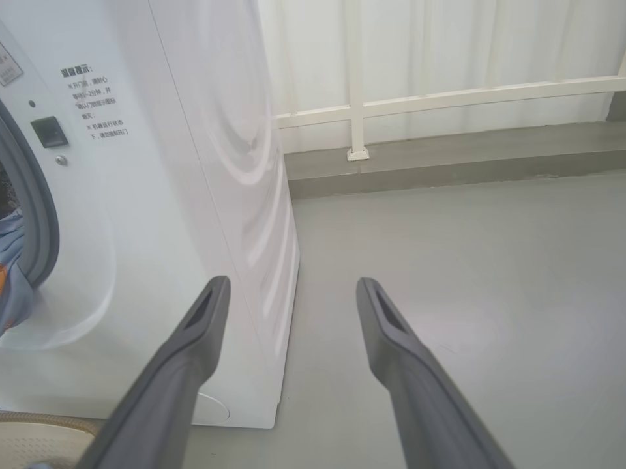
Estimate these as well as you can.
(1) Work out whether point (124, 96) or the pale railed wall @ (452, 98) is the more distant one.
(1) point (124, 96)
(2) the pale railed wall @ (452, 98)
Solution: 2
(2) What's the distance from my viewpoint to point (314, 374)?
(1) 54 cm
(2) 92 cm
Solution: 1
(3) how far away is point (170, 132) from the camera in this shot
(1) 37 cm
(2) 14 cm
(3) 23 cm
(4) 9 cm
Solution: 3
(4) How far away from the viewer does point (320, 144) sit?
(1) 991 cm
(2) 491 cm
(3) 243 cm
(4) 120 cm
Solution: 4
(5) Where along the depth axis is point (240, 81), counting from the camera?
(1) 82 cm
(2) 168 cm
(3) 40 cm
Solution: 3
(6) From the camera's point of view, is point (306, 385) more than 70 cm away?
(1) No
(2) Yes
Solution: 1
